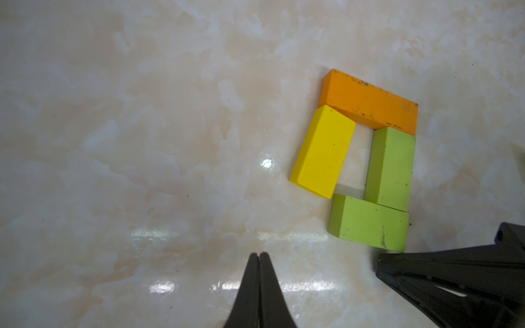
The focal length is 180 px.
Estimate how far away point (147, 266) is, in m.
0.12
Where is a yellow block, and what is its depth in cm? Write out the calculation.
Location: (318, 166)
Edges: (309, 191), (339, 112)
Span in pixels = √((339 - 309)² + (191 - 112)²) = 85 px
True span ≈ 6.0 cm
Depth = focal length · true span / span in pixels = 180 · 6.0 / 85 = 12.7 cm
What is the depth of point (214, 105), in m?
0.13
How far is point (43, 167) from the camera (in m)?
0.11
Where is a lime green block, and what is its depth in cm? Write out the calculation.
Location: (363, 222)
Edges: (330, 213), (407, 232)
Span in pixels = √((407 - 330)² + (232 - 213)²) = 79 px
True span ≈ 6.2 cm
Depth = focal length · true span / span in pixels = 180 · 6.2 / 79 = 14.1 cm
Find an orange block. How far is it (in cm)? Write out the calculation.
Location: (367, 104)
Edges: (322, 86), (416, 125)
Span in pixels = √((416 - 322)² + (125 - 86)²) = 102 px
True span ≈ 8.8 cm
Depth = focal length · true span / span in pixels = 180 · 8.8 / 102 = 15.5 cm
